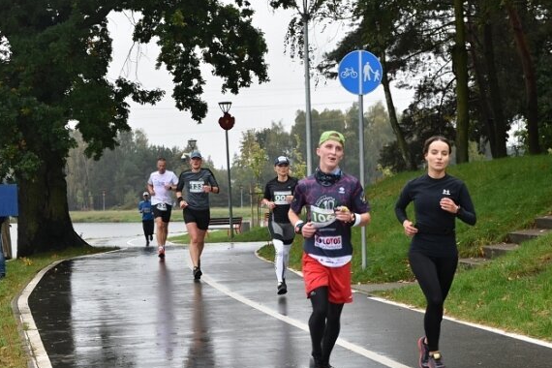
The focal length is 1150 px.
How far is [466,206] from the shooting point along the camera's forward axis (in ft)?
29.6

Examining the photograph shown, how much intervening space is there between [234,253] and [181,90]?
9474 millimetres

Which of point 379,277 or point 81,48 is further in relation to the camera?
point 81,48

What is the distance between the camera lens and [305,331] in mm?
11500

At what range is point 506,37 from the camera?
150 ft

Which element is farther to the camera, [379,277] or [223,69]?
[223,69]

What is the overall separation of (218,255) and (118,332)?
1300 cm

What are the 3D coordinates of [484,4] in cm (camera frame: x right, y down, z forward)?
(566, -487, 3113)

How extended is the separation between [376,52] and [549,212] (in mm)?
18677

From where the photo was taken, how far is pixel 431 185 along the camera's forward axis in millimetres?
9077

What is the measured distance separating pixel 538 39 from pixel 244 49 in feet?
48.1

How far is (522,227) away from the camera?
1774 cm

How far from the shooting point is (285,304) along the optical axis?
46.2 ft

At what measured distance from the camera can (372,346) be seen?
10.3 m

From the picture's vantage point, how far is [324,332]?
29.0 ft

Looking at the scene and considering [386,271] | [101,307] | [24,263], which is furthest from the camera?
[24,263]

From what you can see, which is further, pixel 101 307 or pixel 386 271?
pixel 386 271

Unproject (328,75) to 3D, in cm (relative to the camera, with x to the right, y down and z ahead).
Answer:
(221, -457, 4834)

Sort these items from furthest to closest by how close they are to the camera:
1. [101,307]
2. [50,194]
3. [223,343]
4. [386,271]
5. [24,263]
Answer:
[50,194] > [24,263] > [386,271] > [101,307] > [223,343]

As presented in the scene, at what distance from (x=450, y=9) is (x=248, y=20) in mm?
12433

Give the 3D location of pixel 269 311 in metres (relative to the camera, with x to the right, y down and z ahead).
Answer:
(-0.07, 1.48, 13.42)

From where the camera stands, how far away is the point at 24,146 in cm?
2872

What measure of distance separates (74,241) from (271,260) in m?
10.8
